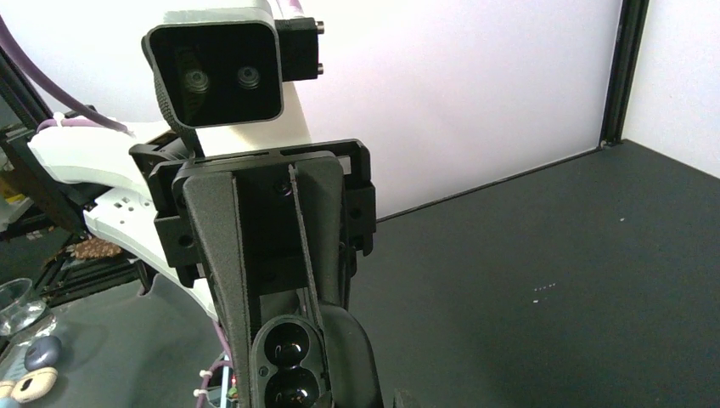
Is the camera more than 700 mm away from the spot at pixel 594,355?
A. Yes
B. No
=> B
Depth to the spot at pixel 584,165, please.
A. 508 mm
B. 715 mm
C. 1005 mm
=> B
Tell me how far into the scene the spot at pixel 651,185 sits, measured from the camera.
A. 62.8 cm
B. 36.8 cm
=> A
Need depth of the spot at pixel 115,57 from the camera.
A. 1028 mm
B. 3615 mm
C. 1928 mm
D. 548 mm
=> D
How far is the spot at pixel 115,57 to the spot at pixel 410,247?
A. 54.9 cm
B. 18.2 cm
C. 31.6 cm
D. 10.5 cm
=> A
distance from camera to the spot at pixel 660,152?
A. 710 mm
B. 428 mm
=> A
